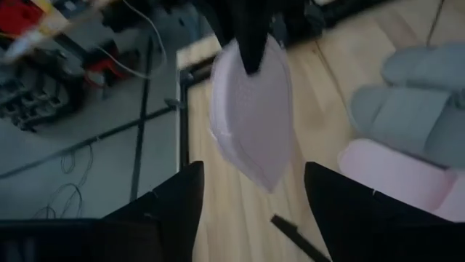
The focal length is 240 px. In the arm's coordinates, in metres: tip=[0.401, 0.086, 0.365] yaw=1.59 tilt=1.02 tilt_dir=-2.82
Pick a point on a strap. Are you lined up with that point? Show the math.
Strap: at (409, 113)
Spot straight below the gripper: (341, 258)
Offset right in the picture ~ 0.145 m
Offset up in the picture ~ 0.164 m
Picture right, in the arm's axes = (cos(yaw), sin(yaw)) = (cos(1.59), sin(1.59)) = (-0.019, 1.000)
Picture up, in the arm's axes = (-sin(yaw), cos(yaw)) = (-1.000, -0.019)
Move = offset right * picture right + offset up * picture up = 0.145 * (-0.019, 1.000) + 0.164 * (-1.000, -0.019) = (-0.167, 0.142) m
New position = tip + move = (0.401, 0.086) + (-0.167, 0.142) = (0.234, 0.228) m
Length of the move = sqrt((-0.167)**2 + 0.142**2) = 0.219 m
Lined up (within 0.02 m)? 0.219 >= 0.02, so no
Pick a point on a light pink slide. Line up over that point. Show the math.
Light pink slide: at (251, 104)
Spot straight below the gripper: (341, 258)
Offset right in the picture ~ -0.024 m
Offset up in the picture ~ 0.100 m
Picture right, in the arm's axes = (cos(yaw), sin(yaw)) = (cos(1.59), sin(1.59)) = (-0.019, 1.000)
Picture up, in the arm's axes = (-sin(yaw), cos(yaw)) = (-1.000, -0.019)
Move = offset right * picture right + offset up * picture up = -0.024 * (-0.019, 1.000) + 0.100 * (-1.000, -0.019) = (-0.100, -0.026) m
New position = tip + move = (0.401, 0.086) + (-0.100, -0.026) = (0.301, 0.060) m
Length of the move = sqrt((-0.100)**2 + (-0.026)**2) = 0.103 m
Lined up to begin with (within 0.02 m)? 0.103 >= 0.02, so no
